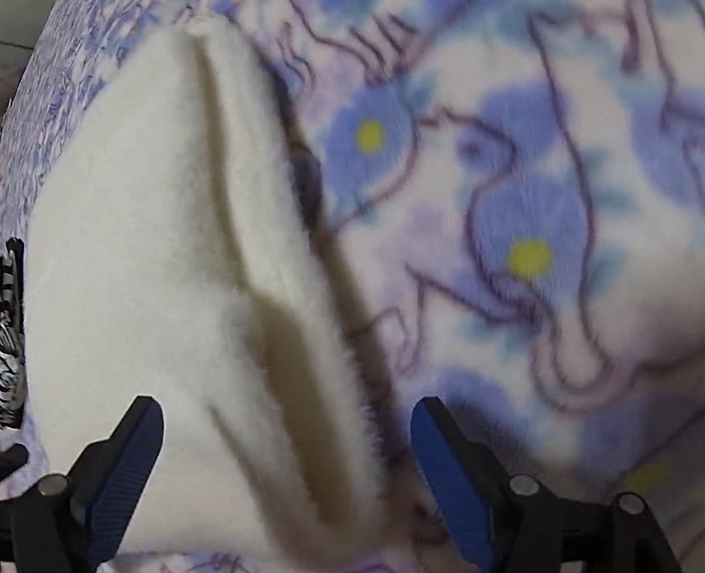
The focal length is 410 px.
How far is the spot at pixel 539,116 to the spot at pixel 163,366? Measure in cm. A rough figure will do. 17 centimeters.
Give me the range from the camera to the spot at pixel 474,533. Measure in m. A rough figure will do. 0.07 meters.
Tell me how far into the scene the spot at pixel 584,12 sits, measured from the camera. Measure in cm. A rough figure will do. 10 centimeters.
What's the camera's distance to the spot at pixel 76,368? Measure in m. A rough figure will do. 0.21 meters.
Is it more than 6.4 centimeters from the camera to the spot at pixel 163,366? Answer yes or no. Yes.
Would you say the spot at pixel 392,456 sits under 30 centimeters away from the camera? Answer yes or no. Yes.
